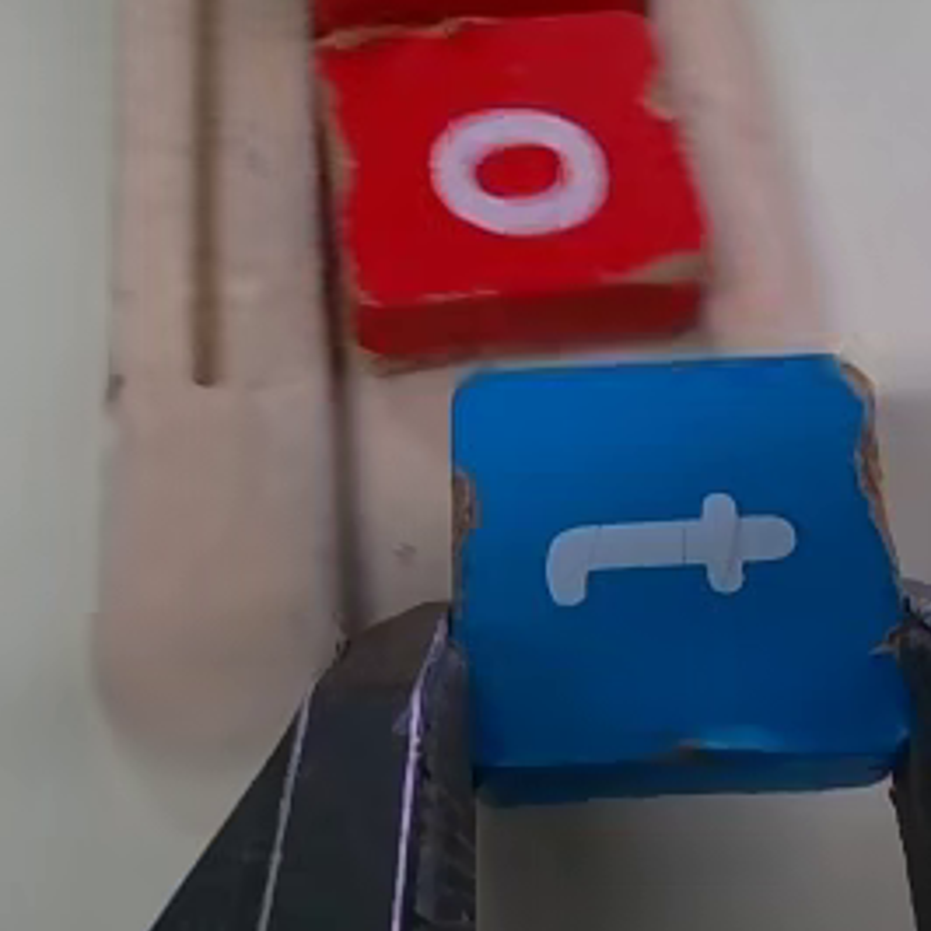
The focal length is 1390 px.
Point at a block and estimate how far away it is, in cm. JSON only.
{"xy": [673, 589], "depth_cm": 9.2}
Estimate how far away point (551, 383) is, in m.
0.098
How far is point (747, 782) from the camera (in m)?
0.090
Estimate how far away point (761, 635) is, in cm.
9.0
